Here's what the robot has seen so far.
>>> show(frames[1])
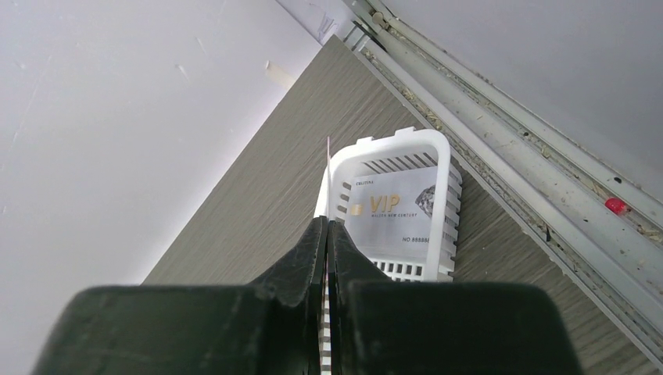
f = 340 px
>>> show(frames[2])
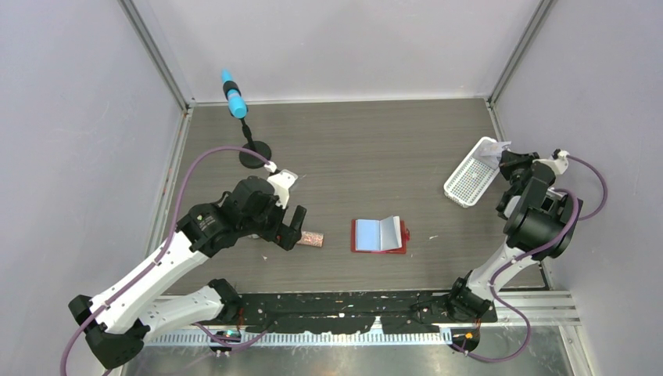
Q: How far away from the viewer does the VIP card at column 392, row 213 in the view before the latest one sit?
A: About 235 millimetres.
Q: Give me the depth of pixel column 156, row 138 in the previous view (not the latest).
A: About 460 millimetres.
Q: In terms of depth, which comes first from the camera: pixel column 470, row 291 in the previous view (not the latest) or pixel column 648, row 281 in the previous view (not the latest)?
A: Pixel column 470, row 291 in the previous view (not the latest).
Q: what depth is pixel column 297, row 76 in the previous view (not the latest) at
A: About 462 millimetres.
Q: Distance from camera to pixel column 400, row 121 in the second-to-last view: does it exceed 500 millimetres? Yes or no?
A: No.
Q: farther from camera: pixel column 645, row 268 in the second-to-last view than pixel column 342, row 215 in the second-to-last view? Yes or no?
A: No.
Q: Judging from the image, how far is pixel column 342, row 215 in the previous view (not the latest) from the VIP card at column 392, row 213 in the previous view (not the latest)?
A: About 45 millimetres.
